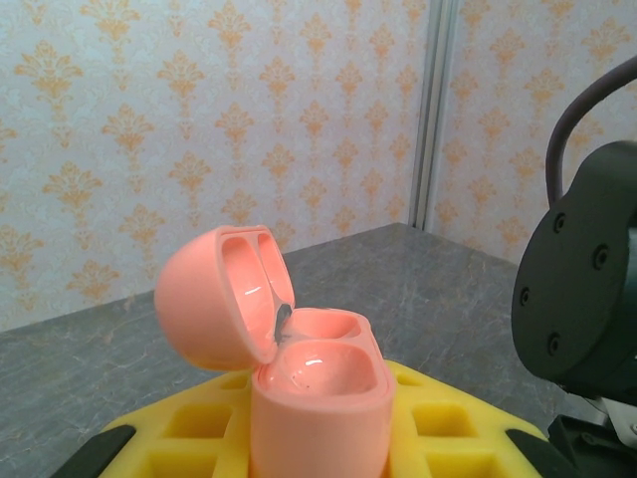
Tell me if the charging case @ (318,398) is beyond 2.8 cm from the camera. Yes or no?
yes
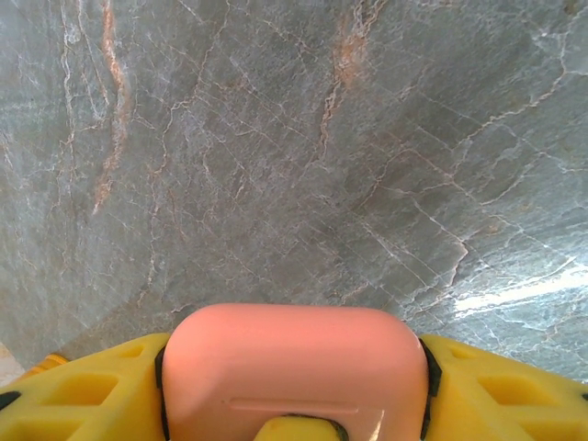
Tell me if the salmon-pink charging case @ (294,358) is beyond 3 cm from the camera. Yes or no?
yes
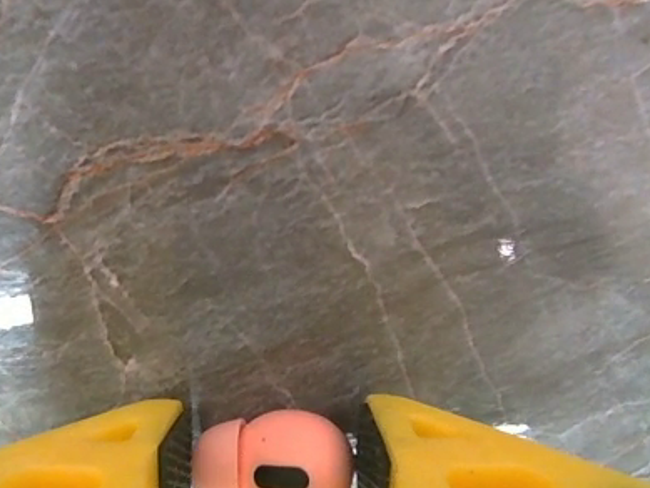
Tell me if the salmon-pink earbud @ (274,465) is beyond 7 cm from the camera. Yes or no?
yes
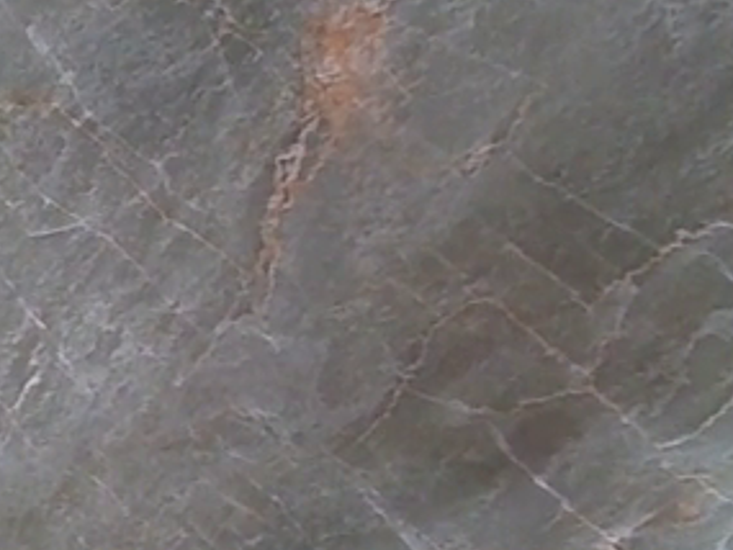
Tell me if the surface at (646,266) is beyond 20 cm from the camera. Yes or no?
no
